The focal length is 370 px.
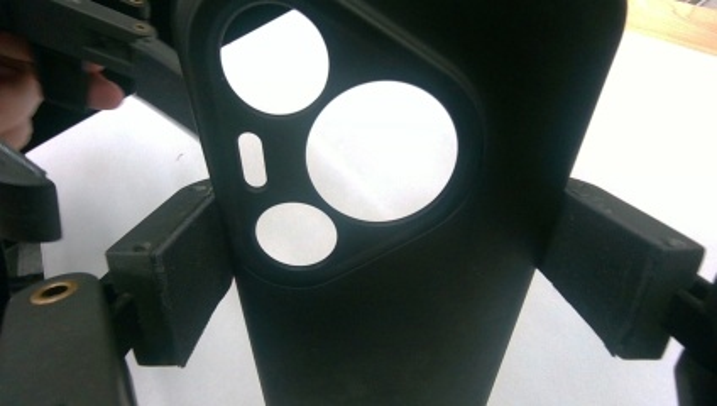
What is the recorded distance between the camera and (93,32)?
13.1cm

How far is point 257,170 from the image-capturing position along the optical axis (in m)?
0.30

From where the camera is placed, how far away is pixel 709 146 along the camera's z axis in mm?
232

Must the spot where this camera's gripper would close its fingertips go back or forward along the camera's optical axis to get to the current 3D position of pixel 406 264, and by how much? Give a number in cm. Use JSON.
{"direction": "back", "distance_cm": 3.3}

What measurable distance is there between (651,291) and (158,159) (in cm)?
36.8

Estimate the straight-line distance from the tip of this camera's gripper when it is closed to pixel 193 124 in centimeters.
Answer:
9.5

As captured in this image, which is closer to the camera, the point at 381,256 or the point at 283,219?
the point at 381,256

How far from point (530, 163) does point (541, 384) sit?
14.6 centimetres

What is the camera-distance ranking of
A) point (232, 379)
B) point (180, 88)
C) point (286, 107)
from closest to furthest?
point (180, 88)
point (232, 379)
point (286, 107)

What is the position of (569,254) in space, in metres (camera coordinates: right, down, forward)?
(0.046, 0.011, 0.079)

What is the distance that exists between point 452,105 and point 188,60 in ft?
0.17

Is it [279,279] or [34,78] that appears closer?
[279,279]

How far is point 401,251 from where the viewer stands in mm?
78

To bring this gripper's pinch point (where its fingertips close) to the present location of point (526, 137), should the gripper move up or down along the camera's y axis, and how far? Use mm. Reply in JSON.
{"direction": "up", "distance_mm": 20}

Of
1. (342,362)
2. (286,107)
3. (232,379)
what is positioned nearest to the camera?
(342,362)

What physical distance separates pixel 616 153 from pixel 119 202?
0.39 metres

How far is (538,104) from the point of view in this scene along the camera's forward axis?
71 millimetres

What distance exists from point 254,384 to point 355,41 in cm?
19.4

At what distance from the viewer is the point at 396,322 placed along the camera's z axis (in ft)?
0.30

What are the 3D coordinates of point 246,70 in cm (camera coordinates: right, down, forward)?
(-12.4, -14.7, 40.6)

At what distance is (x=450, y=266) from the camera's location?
8.1 cm

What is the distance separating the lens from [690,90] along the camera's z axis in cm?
26.1

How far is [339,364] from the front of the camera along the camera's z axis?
0.10m

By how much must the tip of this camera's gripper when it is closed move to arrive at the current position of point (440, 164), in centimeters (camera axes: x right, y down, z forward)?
(5.1, -3.4, 15.6)

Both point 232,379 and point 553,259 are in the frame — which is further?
point 232,379

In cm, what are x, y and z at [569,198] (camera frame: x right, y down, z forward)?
(4.5, -0.1, 7.9)
